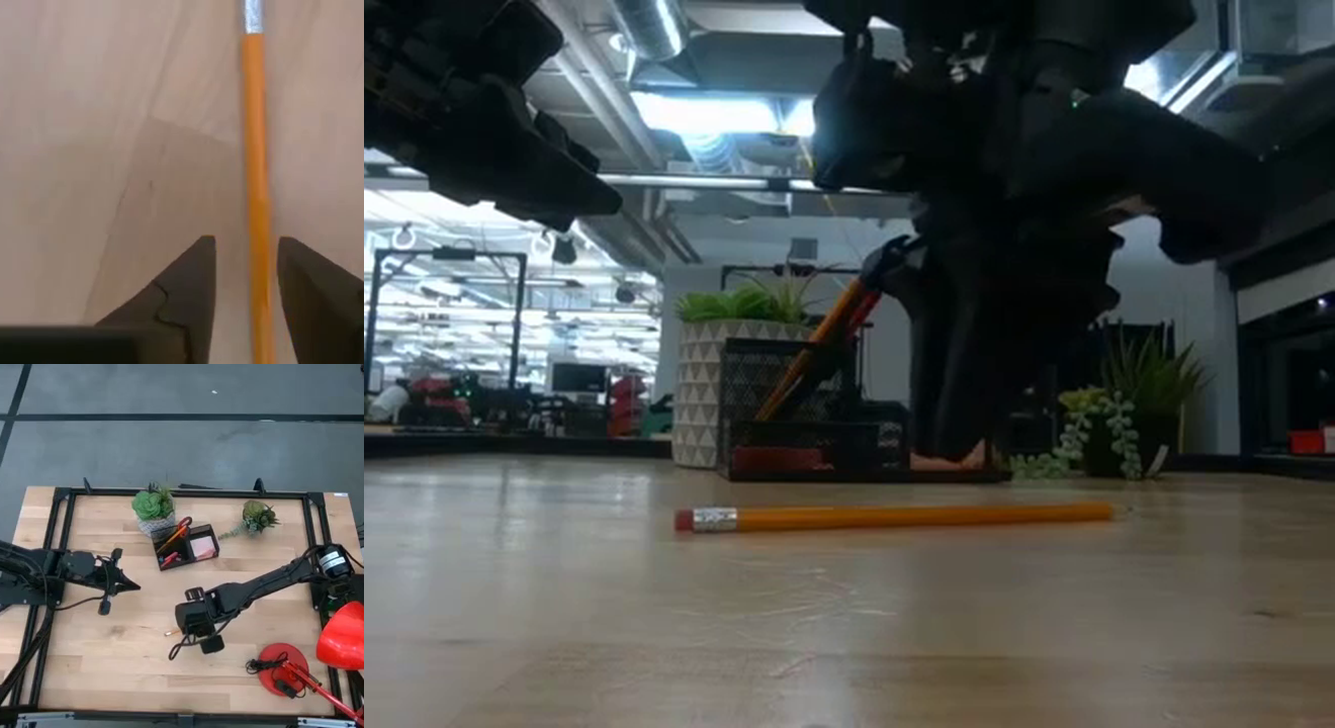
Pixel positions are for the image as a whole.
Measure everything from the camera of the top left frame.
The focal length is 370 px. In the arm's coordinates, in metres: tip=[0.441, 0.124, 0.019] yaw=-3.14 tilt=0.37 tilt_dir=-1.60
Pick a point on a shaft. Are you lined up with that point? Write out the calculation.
Shaft: at (255, 169)
Going straight down, the gripper lands at: (238, 253)
Error right in the image ≈ 0.006 m
Error up in the image ≈ 0.031 m
Image right, in the arm's axes = (cos(yaw), sin(yaw)) = (cos(-3.14), sin(-3.14)) = (-1.000, -0.002)
Image up, in the arm's axes = (-sin(yaw), cos(yaw)) = (0.002, -1.000)
Move = error right × image right + error up × image up = 0.006 × (-1.000, -0.002) + 0.031 × (0.002, -1.000) = (-0.006, -0.031) m
Target = tip + move = (0.441, 0.124) + (-0.006, -0.031) = (0.435, 0.093) m
Length of the move = √((-0.006)² + (-0.031)²) = 0.032 m
Lined up (within 0.02 m)? 0.032 ≥ 0.02, so no
